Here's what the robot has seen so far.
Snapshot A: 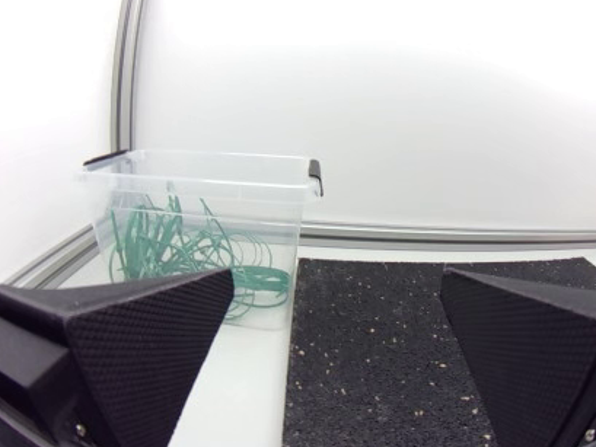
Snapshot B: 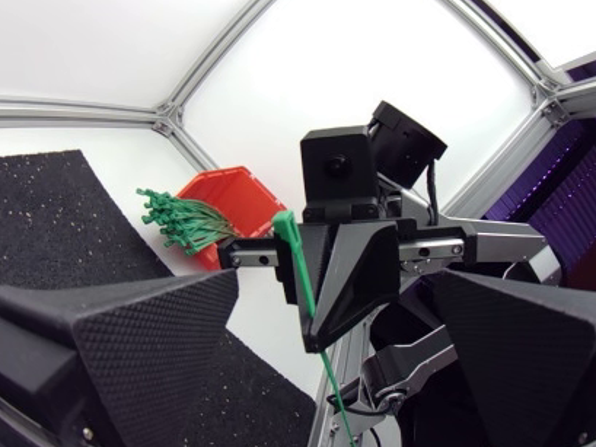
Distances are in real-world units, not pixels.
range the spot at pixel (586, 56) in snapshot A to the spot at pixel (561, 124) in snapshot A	20.3 cm.
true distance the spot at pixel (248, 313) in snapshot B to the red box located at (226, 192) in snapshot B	27.5 cm.
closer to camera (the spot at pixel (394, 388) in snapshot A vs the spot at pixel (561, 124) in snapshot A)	The spot at pixel (394, 388) in snapshot A.
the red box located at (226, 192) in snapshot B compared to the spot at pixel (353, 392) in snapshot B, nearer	The spot at pixel (353, 392) in snapshot B.
